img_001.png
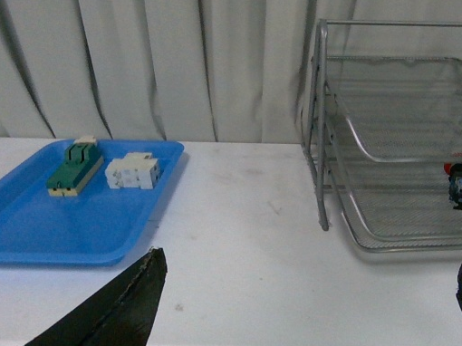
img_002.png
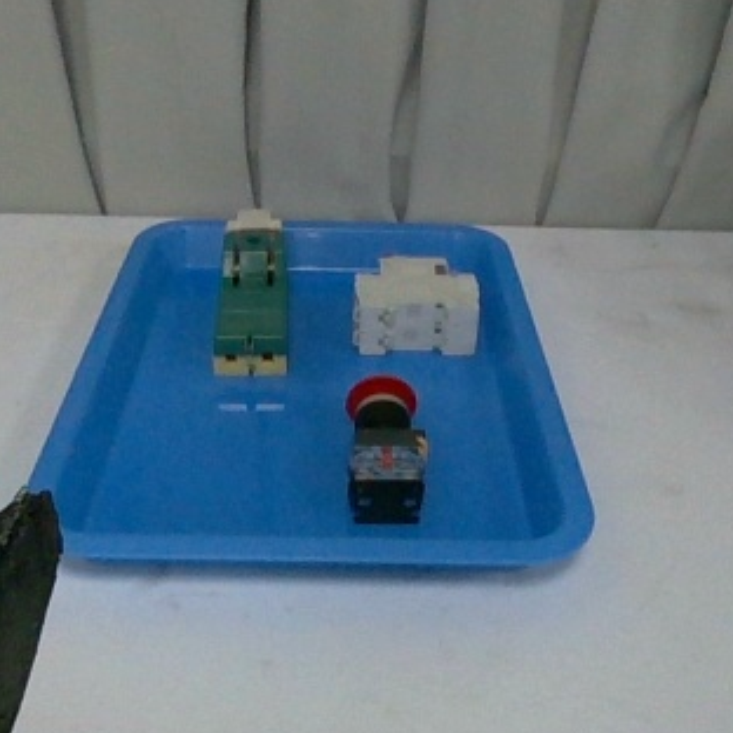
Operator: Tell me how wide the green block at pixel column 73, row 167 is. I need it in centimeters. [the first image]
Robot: 5.6 centimetres
